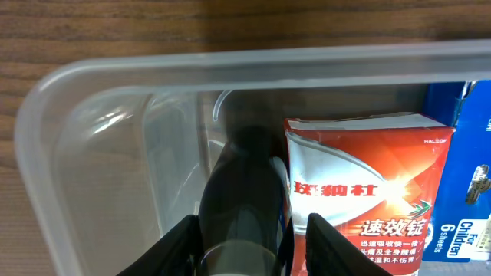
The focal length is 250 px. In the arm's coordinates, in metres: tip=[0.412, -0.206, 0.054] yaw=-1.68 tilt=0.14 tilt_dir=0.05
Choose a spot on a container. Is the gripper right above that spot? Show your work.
Container: pixel (126, 119)
Going straight down, the gripper lands at: (248, 163)
Error right in the image ≈ -0.070 m
Error up in the image ≈ 0.026 m
Image right, in the arm's axes = (cos(yaw), sin(yaw)) = (cos(-1.68), sin(-1.68)) = (-0.109, -0.994)
Image up, in the arm's axes = (-sin(yaw), cos(yaw)) = (0.994, -0.109)
Move = error right · image right + error up · image up = -0.070 · (-0.109, -0.994) + 0.026 · (0.994, -0.109) = (0.033, 0.067) m
Goal = tip + move = (0.412, -0.206) + (0.033, 0.067) = (0.445, -0.139) m
Length of the move = √(0.033² + 0.067²) = 0.075 m
Lined up (within 0.02 m)? 0.075 ≥ 0.02, so no
